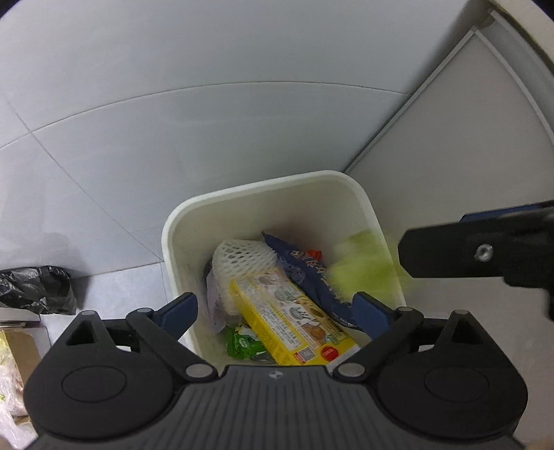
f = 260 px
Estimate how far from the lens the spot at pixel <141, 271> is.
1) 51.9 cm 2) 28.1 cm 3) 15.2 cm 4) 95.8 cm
1) 51.9 cm
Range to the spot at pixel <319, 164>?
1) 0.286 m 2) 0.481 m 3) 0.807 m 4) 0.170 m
1) 0.286 m
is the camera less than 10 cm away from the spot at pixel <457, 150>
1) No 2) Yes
1) No
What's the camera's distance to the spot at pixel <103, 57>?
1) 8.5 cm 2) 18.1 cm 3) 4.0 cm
1) 8.5 cm
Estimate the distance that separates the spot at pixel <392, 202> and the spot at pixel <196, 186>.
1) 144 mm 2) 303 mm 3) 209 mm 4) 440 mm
3) 209 mm
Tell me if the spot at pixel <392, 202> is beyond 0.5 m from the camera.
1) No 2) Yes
1) No
